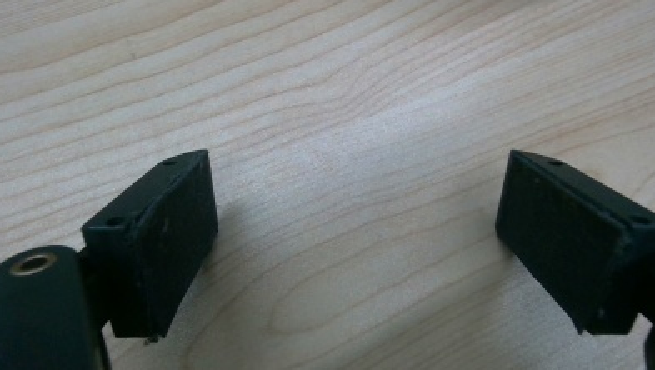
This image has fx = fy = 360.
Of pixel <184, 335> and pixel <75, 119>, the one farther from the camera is pixel <75, 119>.
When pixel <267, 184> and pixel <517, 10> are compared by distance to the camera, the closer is pixel <267, 184>.
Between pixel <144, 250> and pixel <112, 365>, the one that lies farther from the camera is pixel <112, 365>.
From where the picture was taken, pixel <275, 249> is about 100 millimetres away.
